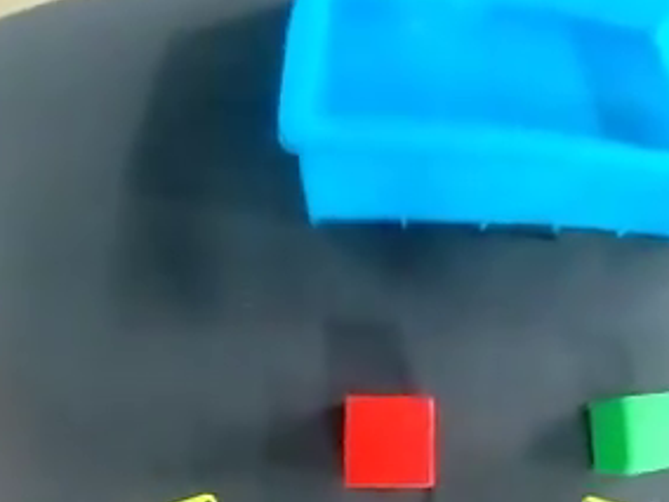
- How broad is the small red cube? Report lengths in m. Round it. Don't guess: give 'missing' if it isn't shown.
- Maybe 0.03m.
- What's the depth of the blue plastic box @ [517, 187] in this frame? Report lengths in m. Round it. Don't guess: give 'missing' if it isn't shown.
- About 0.17m.
